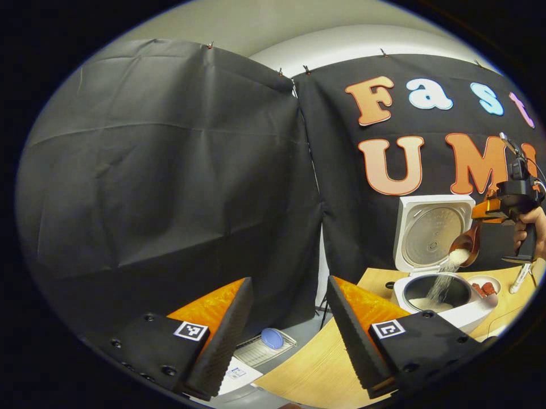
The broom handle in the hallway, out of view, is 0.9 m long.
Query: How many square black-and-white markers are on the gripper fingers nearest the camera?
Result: Two
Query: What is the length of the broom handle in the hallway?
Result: 0.9 m
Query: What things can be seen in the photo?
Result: Black curtains, colourful letters, a white appliance with its lid open, a brown ladle held by another gripper, a wooden table, a blue round object and the gripper's two orange and black fingers.
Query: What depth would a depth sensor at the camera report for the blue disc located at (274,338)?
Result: About 91.0cm from the camera.
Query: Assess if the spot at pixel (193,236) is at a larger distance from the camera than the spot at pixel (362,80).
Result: No.
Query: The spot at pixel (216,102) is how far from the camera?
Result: Depth: 54.5cm.
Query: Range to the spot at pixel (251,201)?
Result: About 63.2cm from the camera.
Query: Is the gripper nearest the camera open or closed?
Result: Open
